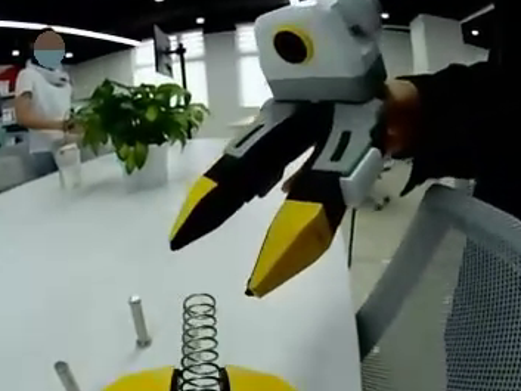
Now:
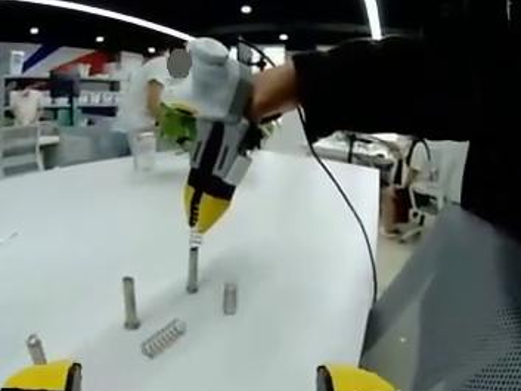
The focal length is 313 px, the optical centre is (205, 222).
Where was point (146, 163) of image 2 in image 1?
[74, 177]
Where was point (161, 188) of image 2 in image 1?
[93, 203]
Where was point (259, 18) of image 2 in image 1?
[173, 4]
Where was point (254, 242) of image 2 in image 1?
[207, 255]
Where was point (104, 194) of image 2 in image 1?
[32, 223]
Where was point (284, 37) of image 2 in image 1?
[200, 21]
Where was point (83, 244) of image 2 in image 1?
[14, 297]
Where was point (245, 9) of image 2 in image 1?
out of view
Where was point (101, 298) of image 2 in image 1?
[43, 374]
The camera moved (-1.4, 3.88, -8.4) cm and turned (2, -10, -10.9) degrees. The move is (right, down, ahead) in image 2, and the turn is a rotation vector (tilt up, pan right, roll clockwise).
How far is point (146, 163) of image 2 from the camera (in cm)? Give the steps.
Same point in image 1: (74, 177)
Lens distortion: too large to triangulate
Depth by eye ≈ 114.3 cm
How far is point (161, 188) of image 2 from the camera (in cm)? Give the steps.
Same point in image 1: (93, 203)
Lens distortion: too large to triangulate
Depth by eye ≈ 91.9 cm
